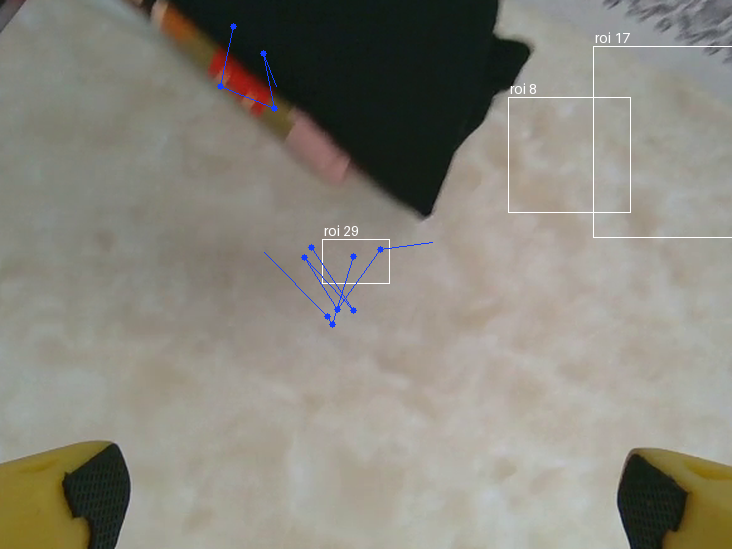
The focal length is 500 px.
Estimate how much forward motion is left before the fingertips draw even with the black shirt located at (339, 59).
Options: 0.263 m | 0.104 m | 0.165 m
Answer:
0.263 m
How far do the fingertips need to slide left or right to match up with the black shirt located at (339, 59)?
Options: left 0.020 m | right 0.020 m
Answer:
left 0.020 m
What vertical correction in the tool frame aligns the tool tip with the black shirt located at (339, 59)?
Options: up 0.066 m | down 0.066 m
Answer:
up 0.066 m
